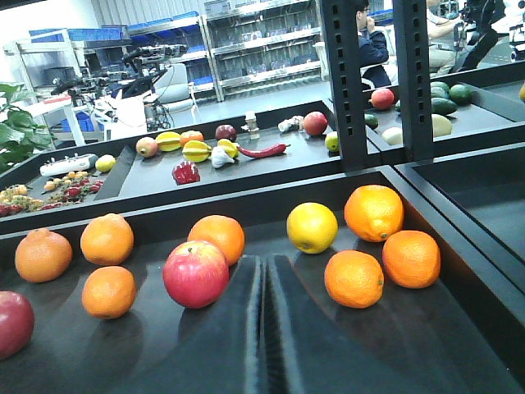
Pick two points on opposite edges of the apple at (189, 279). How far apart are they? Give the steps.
Real size: about 9.3 cm
Edge pixels: (172, 297), (219, 250)
Size in pixels = sqrt((219 - 172)^2 + (297 - 250)^2) = 66 px
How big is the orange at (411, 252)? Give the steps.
Real size: about 7.4 cm
Edge pixels: (411, 231), (411, 287)
Size in pixels = 287 - 231 = 56 px
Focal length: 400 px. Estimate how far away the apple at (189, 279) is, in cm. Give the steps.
Depth = focal length * real size / size in pixels = 400 * 9.3 / 66 = 56.4 cm
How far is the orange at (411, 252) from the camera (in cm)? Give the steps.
Depth = focal length * real size / size in pixels = 400 * 7.4 / 56 = 52.9 cm
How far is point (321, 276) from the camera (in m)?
0.618
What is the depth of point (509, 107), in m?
1.141
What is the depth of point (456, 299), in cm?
50.7
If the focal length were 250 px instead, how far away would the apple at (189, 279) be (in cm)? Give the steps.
Depth = focal length * real size / size in pixels = 250 * 9.3 / 66 = 35.2 cm
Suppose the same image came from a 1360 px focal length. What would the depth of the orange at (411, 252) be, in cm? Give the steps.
Depth = focal length * real size / size in pixels = 1360 * 7.4 / 56 = 179.7 cm
